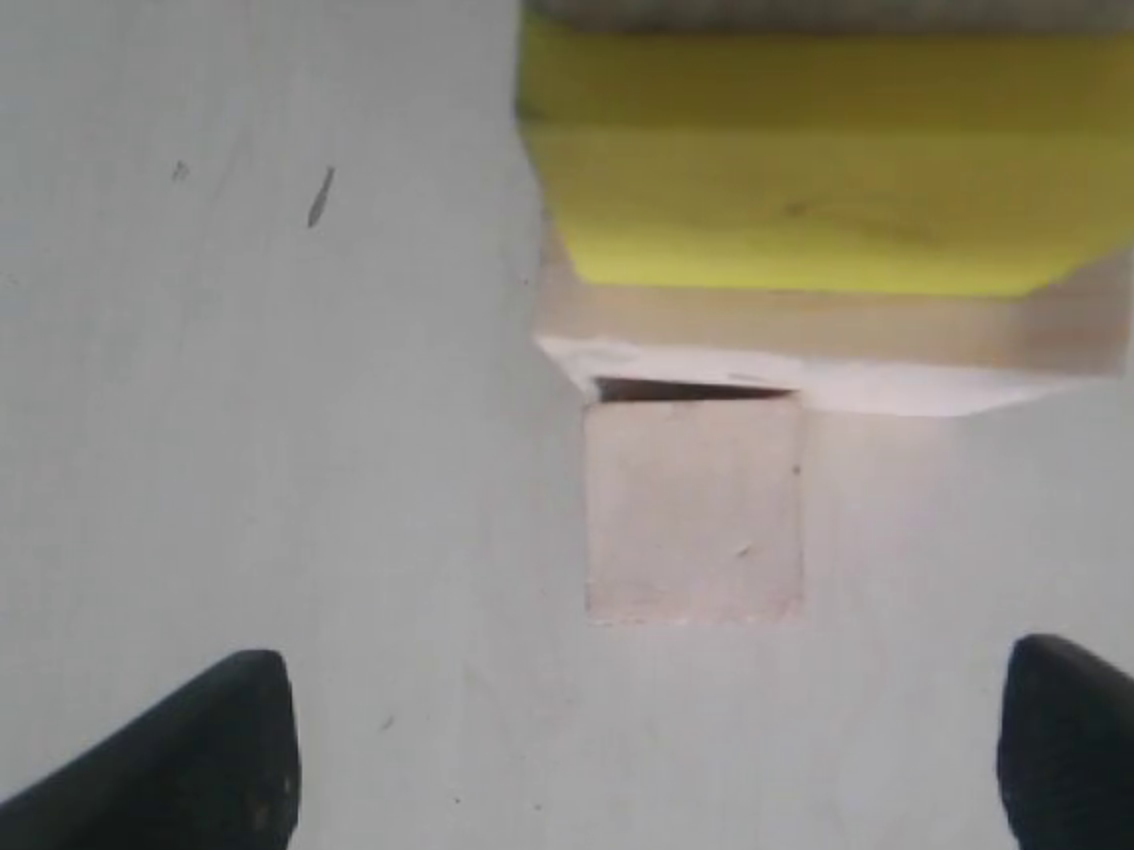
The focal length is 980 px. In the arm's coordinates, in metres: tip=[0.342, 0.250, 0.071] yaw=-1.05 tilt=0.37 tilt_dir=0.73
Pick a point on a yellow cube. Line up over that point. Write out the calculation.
Yellow cube: at (873, 165)
Spot straight below the gripper: (664, 629)
Error right in the image ~ 0.018 m
Error up in the image ~ 0.056 m
Image right, in the arm's axes = (cos(yaw), sin(yaw)) = (cos(-1.05), sin(-1.05)) = (0.498, -0.867)
Image up, in the arm's axes = (-sin(yaw), cos(yaw)) = (0.867, 0.498)
Move = error right * image right + error up * image up = 0.018 * (0.498, -0.867) + 0.056 * (0.867, 0.498) = (0.058, 0.012) m
New position = tip + move = (0.342, 0.250) + (0.058, 0.012) = (0.400, 0.262) m
Distance to move = sqrt(0.058**2 + 0.012**2) = 0.059 m
Lined up before the move (within 0.02 m)? 0.059 >= 0.02, so no
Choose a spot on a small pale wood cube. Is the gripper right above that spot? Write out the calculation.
Small pale wood cube: at (691, 479)
Spot straight below the gripper: (664, 629)
Error right in the image ~ 0.004 m
Error up in the image ~ 0.028 m
Image right, in the arm's axes = (cos(yaw), sin(yaw)) = (cos(-1.05), sin(-1.05)) = (0.498, -0.867)
Image up, in the arm's axes = (-sin(yaw), cos(yaw)) = (0.867, 0.498)
Move = error right * image right + error up * image up = 0.004 * (0.498, -0.867) + 0.028 * (0.867, 0.498) = (0.026, 0.010) m
New position = tip + move = (0.342, 0.250) + (0.026, 0.010) = (0.368, 0.260) m
Distance to move = sqrt(0.026**2 + 0.010**2) = 0.028 m
Lined up (within 0.02 m)? 0.028 >= 0.02, so no
